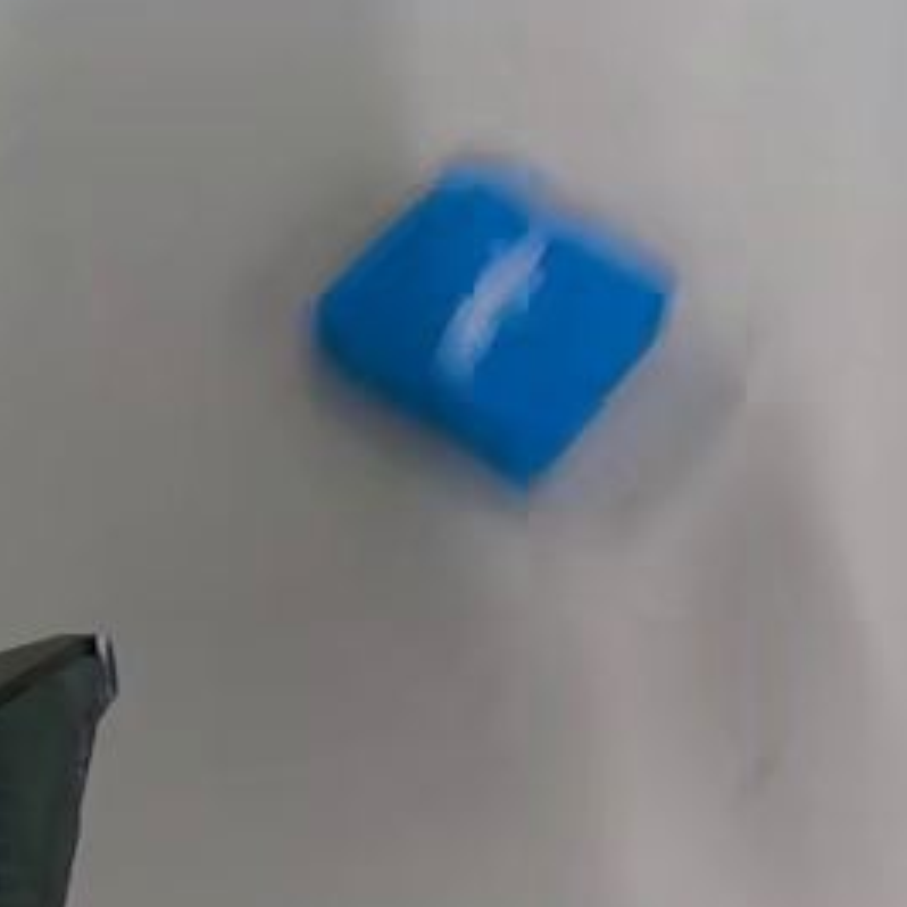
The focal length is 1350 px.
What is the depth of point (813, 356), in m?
0.170
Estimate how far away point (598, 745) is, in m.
0.152
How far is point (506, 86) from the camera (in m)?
0.180
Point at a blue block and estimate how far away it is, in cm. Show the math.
Position in the image: (496, 311)
Endpoints: (379, 239), (611, 389)
Apparent size = sqrt((611 - 379)^2 + (389 - 239)^2) = 276 px
Physical size: about 3.2 cm
Depth = focal length * physical size / apparent size = 1350 * 3.2 / 276 = 15.7 cm
